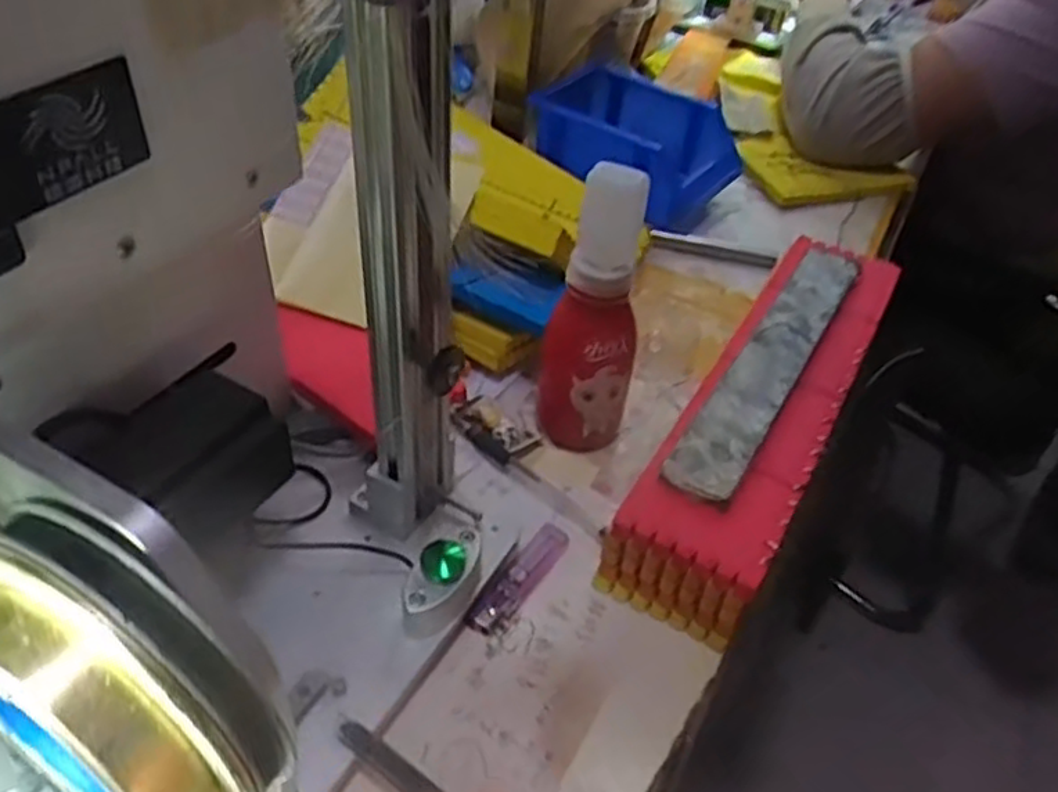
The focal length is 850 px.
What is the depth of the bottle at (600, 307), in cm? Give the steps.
Opposite edges: (626, 165), (568, 451)
Physical size ≈ 17.8 cm
Size in the image = √((626 - 568)² + (451 - 165)²) = 292 px
Distance from the camera = focal length × physical size / size in the image = 850 × 17.8 / 292 = 51.8 cm
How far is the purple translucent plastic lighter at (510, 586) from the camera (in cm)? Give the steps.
Opposite edges: (557, 526), (477, 631)
Physical size ≈ 7.5 cm
Size in the image = √((557 - 477)² + (631 - 526)²) = 132 px
Distance from the camera = focal length × physical size / size in the image = 850 × 7.5 / 132 = 48.3 cm
